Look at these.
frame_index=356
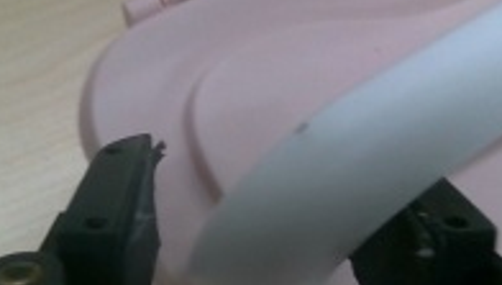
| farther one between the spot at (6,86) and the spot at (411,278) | spot at (6,86) |
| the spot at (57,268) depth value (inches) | 2.7 |
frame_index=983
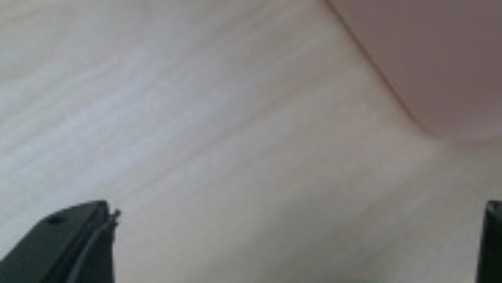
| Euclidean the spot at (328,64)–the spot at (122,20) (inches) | 2.8 |
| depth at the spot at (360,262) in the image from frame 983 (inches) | 7.8 |
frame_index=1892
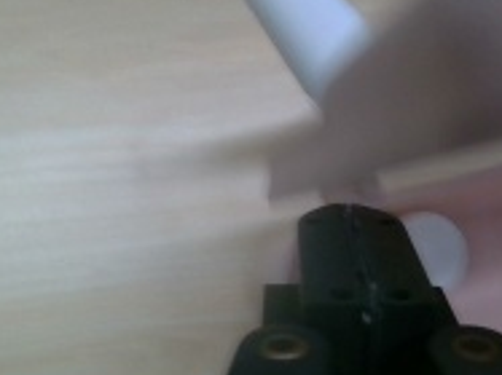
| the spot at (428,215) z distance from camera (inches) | 13.1 |
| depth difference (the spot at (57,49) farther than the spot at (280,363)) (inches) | 10.0 |
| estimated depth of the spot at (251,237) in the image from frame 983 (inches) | 7.6 |
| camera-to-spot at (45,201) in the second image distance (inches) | 7.2 |
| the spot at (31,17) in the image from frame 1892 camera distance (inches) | 12.7 |
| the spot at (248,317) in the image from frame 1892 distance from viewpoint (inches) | 12.5 |
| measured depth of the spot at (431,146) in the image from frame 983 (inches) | 8.4 |
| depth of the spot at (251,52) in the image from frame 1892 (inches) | 13.4 |
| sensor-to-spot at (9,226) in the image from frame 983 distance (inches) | 7.0 |
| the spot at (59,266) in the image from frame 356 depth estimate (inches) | 2.7 |
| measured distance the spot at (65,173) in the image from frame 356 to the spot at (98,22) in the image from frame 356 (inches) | 3.1 |
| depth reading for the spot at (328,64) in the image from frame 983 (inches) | 8.3 |
